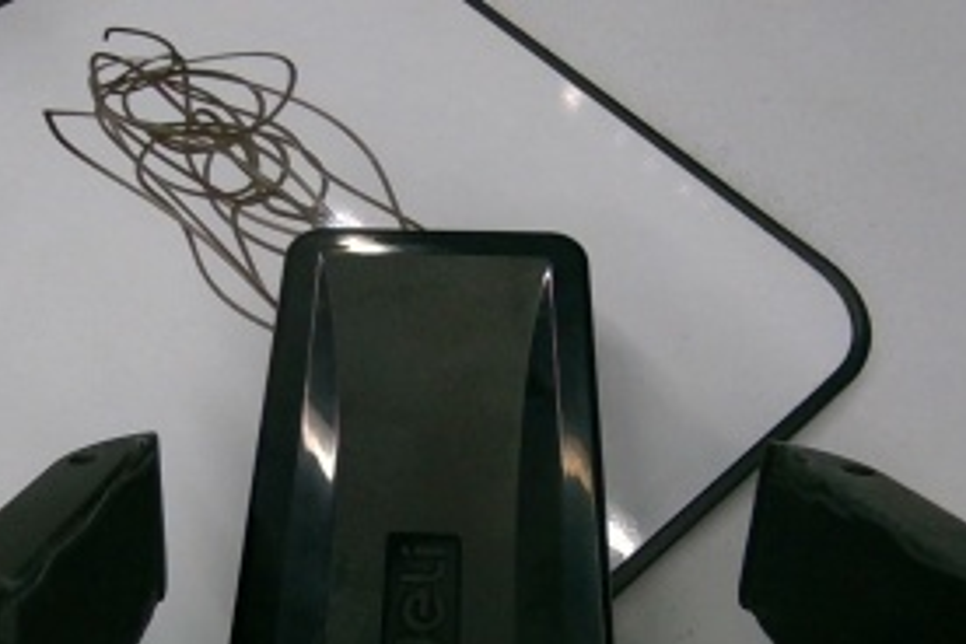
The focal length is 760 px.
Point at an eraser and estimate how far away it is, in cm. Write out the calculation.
Location: (425, 565)
Endpoints: (250, 533), (600, 533)
Size in the image = 600 − 250 = 350 px
Real size ≈ 4.7 cm
Distance from the camera = focal length × real size / size in the image = 760 × 4.7 / 350 = 10.2 cm
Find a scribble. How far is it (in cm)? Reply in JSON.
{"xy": [215, 148], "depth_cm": 17.2}
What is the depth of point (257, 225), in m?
0.162
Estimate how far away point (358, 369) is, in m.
0.114
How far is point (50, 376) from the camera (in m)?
0.150
